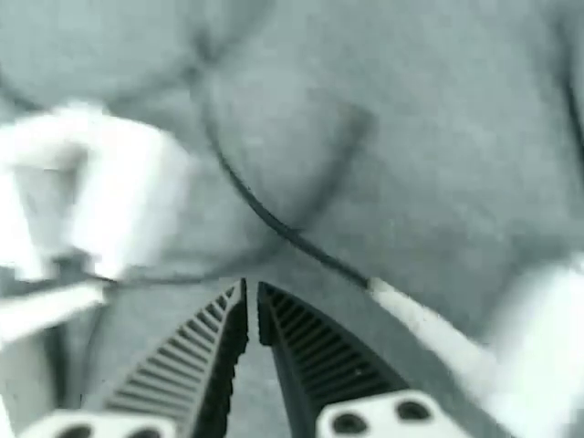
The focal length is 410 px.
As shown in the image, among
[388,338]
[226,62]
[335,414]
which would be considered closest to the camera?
[335,414]

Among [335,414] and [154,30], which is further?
[154,30]

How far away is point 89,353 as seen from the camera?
0.164 m

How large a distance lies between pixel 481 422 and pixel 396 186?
88mm

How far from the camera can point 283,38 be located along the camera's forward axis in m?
0.174

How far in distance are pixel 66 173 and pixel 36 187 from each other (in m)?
0.015

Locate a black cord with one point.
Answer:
(275,220)

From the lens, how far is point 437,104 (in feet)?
0.529

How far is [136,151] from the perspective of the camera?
0.150 meters

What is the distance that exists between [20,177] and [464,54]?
179mm

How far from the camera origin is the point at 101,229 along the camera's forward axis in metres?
0.148

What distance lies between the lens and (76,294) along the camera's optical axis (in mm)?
152

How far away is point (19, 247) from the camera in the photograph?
15.4 cm

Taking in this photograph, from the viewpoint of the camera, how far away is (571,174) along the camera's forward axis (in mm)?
151

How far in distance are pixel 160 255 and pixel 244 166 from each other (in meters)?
0.049

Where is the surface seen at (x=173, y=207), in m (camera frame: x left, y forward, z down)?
(0.048, 0.169, -0.005)

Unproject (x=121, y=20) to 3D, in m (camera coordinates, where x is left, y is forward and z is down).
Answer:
(0.075, 0.186, -0.089)

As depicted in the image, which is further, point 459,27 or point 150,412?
point 459,27
